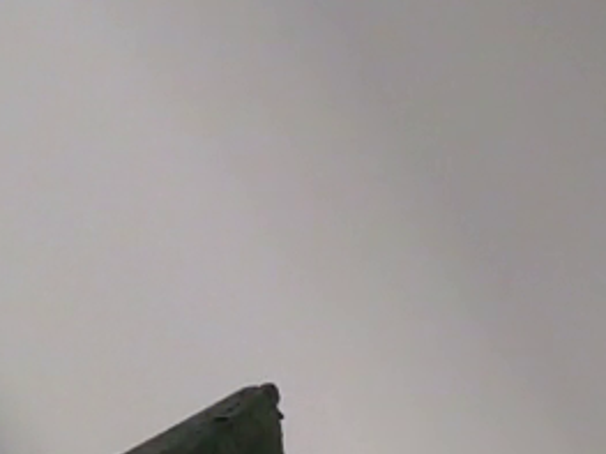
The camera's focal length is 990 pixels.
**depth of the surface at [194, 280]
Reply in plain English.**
The surface at [194, 280] sits about 36.7 cm away.

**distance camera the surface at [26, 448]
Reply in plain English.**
Estimated at 37.2 cm.

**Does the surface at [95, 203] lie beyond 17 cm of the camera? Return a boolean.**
True

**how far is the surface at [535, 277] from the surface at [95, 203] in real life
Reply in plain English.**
I'd say 15.4 cm.

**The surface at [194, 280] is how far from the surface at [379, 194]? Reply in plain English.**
Around 7.0 cm.

